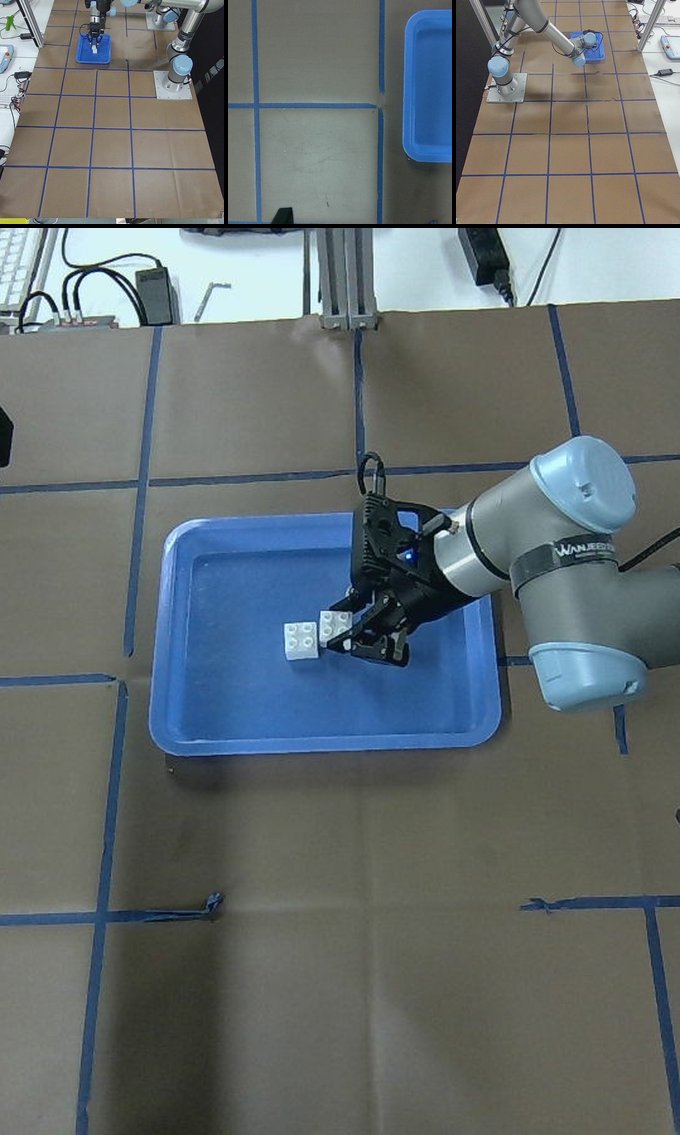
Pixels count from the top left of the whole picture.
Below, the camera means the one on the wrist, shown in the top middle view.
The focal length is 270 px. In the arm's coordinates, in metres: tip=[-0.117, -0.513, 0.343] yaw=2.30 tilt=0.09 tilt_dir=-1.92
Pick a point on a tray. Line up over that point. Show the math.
Tray: at (446, 55)
Going straight down, the gripper lands at: (371, 137)
Offset right in the image ≈ 0.142 m
Offset up in the image ≈ 0.150 m
Image right, in the arm's axes = (cos(yaw), sin(yaw)) = (cos(2.30), sin(2.30)) = (-0.666, 0.746)
Image up, in the arm's axes = (-sin(yaw), cos(yaw)) = (-0.746, -0.666)
Move = offset right * image right + offset up * image up = 0.142 * (-0.666, 0.746) + 0.150 * (-0.746, -0.666) = (-0.206, 0.006) m
Target = tip + move = (-0.117, -0.513) + (-0.206, 0.006) = (-0.323, -0.507) m
Length of the move = sqrt((-0.206)^2 + 0.006^2) = 0.206 m
Lined up to begin with (within 0.02 m)? 0.206 >= 0.02, so no
